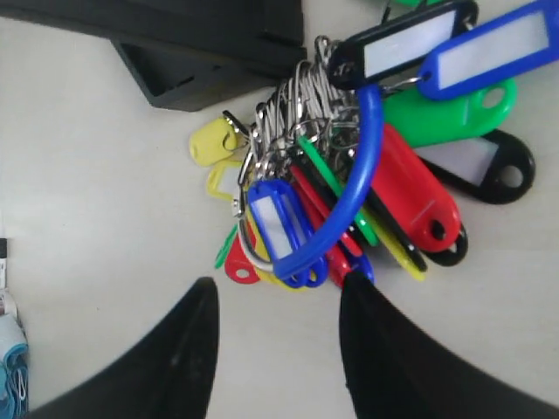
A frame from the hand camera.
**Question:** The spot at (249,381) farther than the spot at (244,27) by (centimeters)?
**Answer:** Roughly 5.5 cm

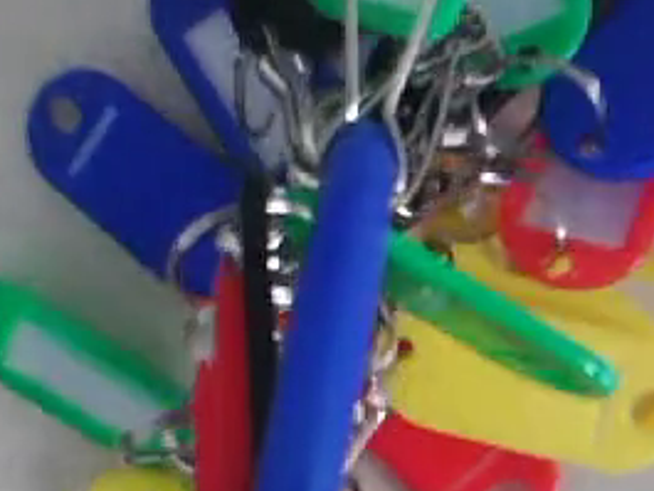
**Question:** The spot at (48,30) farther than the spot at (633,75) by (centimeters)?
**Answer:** Roughly 2.9 cm

